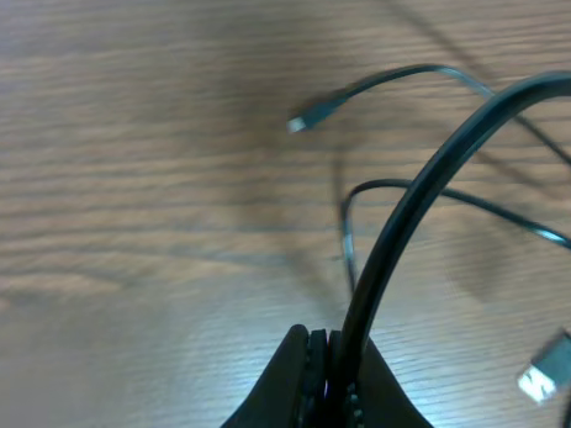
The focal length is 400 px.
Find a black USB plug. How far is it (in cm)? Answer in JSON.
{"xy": [562, 364], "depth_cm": 24.0}
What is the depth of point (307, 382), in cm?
7.2
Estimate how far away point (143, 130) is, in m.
0.235
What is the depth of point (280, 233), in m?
0.235
